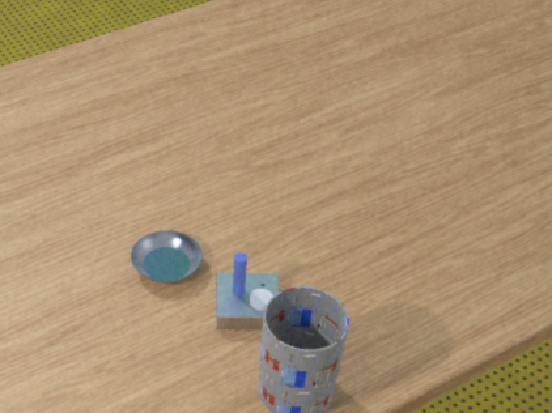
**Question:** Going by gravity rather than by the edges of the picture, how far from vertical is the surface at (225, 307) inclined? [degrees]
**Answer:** 90

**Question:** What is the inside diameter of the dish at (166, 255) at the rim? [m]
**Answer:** 0.08

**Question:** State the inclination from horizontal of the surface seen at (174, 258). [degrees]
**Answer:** 0

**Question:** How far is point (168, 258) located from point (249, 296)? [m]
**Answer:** 0.12

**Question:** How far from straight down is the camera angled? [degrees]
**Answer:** 48

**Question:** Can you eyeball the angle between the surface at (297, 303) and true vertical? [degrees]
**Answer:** 0

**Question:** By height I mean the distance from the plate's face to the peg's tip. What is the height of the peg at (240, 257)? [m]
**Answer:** 0.05

